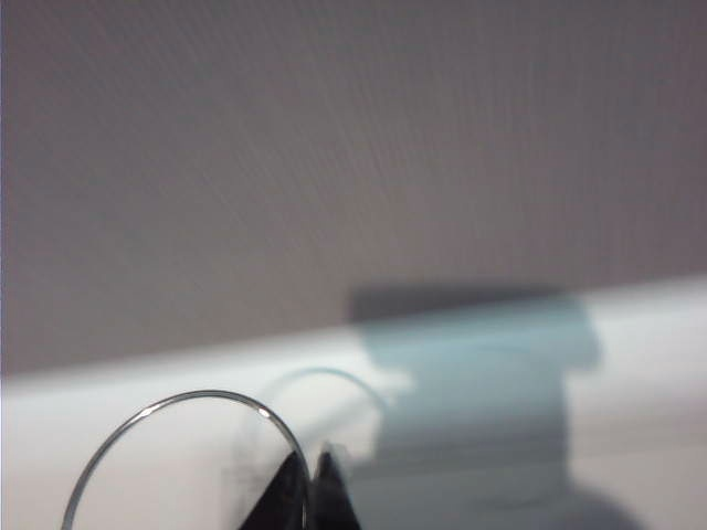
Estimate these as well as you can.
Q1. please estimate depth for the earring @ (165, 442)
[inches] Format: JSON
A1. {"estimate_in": 7.9}

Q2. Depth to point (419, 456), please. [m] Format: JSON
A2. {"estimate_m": 0.184}

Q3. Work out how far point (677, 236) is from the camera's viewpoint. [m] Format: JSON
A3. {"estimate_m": 0.144}

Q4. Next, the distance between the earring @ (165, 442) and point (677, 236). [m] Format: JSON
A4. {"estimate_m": 0.195}

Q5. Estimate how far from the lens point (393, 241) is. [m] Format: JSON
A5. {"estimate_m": 0.132}

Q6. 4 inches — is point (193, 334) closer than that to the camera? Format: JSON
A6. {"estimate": false}

